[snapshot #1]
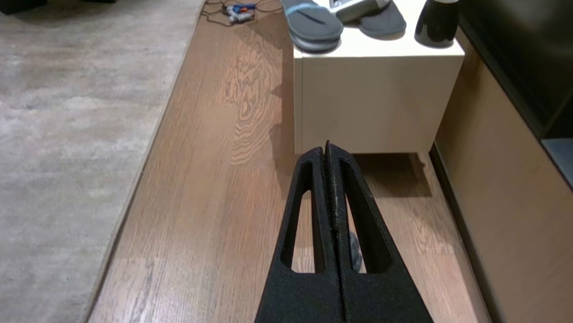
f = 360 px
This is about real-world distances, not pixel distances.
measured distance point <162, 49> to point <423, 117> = 120cm
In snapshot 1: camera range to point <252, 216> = 100cm
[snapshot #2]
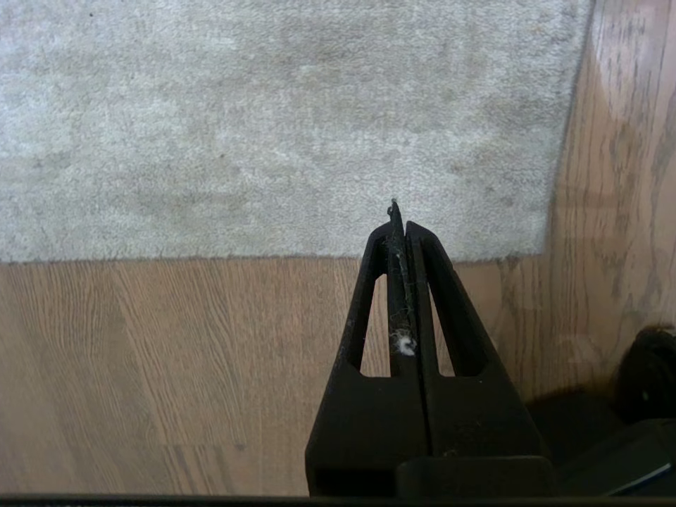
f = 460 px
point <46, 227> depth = 51cm
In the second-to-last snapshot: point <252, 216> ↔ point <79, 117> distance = 77cm
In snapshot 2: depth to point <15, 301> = 56cm
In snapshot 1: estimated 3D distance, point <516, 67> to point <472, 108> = 16cm
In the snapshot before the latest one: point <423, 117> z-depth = 92cm
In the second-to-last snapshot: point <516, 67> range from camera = 71cm
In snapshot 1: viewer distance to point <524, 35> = 69cm
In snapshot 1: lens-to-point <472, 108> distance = 86cm
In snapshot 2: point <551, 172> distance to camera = 44cm
